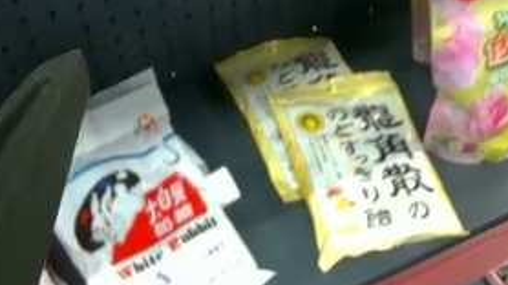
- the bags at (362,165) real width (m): 0.12
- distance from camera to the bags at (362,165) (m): 0.54
